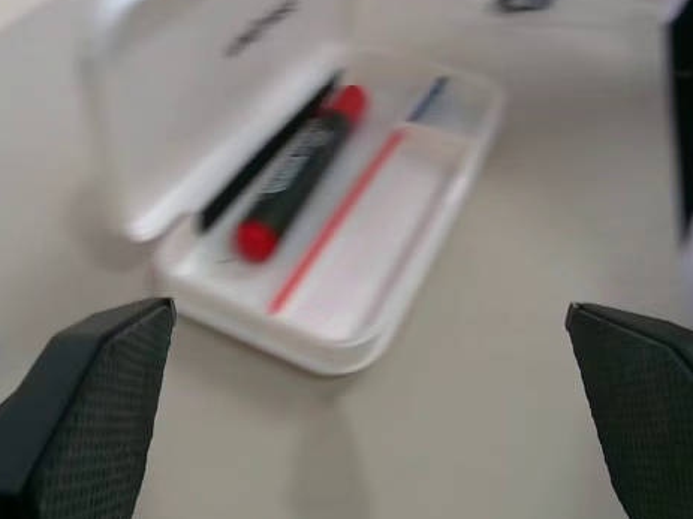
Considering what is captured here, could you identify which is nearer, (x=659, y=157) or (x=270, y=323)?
(x=270, y=323)

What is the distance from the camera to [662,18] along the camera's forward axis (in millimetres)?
433

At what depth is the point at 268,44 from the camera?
245mm

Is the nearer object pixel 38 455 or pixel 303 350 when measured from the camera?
pixel 38 455

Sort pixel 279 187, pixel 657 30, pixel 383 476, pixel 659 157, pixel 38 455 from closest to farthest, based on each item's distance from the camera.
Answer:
1. pixel 38 455
2. pixel 383 476
3. pixel 279 187
4. pixel 659 157
5. pixel 657 30

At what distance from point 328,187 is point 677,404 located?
21.0cm

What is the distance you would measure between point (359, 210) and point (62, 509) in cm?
21.0

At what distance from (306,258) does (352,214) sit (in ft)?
0.110

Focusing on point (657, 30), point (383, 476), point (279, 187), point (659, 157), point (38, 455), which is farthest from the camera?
point (657, 30)

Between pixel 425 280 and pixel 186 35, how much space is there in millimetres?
126

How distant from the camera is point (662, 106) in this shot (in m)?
0.347

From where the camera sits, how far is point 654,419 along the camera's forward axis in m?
0.077

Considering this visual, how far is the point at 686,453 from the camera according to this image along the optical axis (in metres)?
0.070

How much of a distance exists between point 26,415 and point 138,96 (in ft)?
0.445

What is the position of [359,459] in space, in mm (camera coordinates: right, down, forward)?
(4, 63, 183)

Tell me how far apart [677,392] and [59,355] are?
0.249ft

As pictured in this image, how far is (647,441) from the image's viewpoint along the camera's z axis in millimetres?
78

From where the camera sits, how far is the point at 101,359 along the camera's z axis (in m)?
0.071

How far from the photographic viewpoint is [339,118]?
281 mm

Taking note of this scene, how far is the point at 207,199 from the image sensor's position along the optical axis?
233mm

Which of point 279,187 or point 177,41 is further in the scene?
point 279,187

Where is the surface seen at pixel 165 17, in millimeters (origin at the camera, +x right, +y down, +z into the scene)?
(-53, -71, 172)

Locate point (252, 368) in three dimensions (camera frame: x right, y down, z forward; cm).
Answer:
(-3.3, 3.8, 20.4)
